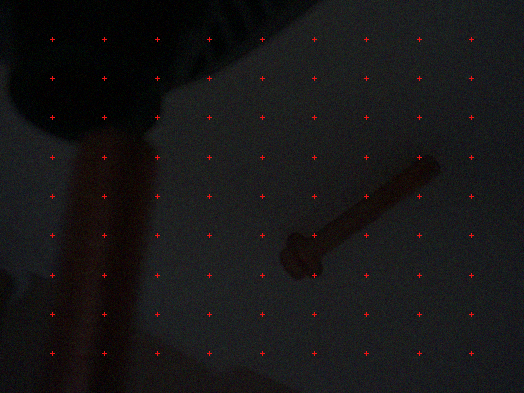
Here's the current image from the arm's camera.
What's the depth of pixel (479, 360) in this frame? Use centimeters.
about 22.9 centimetres
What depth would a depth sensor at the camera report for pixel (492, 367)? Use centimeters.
about 22.6 centimetres
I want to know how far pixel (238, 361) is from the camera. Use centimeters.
about 23.2 centimetres
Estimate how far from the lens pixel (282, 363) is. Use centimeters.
about 23.0 centimetres
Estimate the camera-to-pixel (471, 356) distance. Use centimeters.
about 23.0 centimetres
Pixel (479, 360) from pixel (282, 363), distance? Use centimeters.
about 11.8 centimetres
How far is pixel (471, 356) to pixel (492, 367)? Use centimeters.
about 1.2 centimetres
